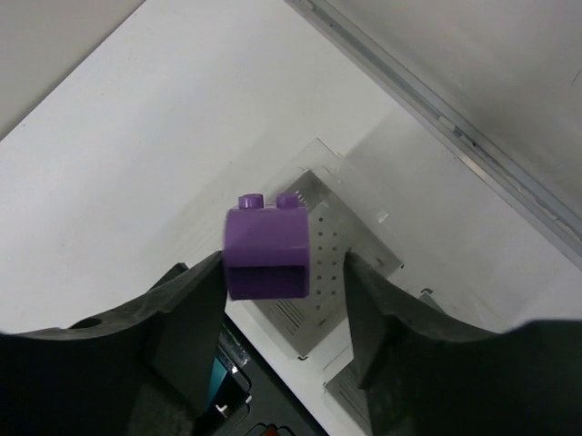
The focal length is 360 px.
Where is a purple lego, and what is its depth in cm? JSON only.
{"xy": [265, 256], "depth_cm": 13.5}
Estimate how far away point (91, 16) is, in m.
0.373
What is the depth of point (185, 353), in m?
0.096
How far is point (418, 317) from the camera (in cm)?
8.3
